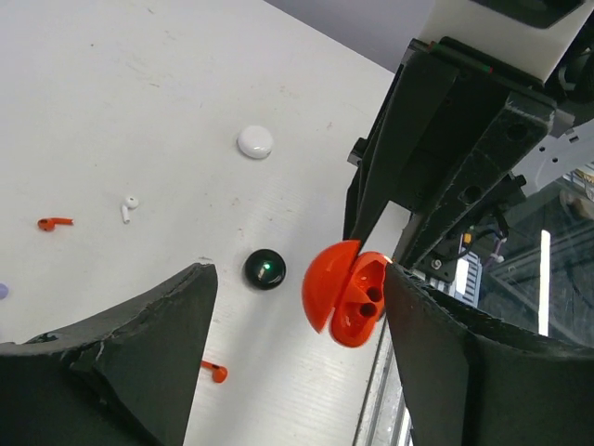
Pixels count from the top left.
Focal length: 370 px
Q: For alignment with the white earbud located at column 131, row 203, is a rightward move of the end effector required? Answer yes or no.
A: no
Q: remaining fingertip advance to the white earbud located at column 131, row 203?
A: Approx. 203 millimetres.
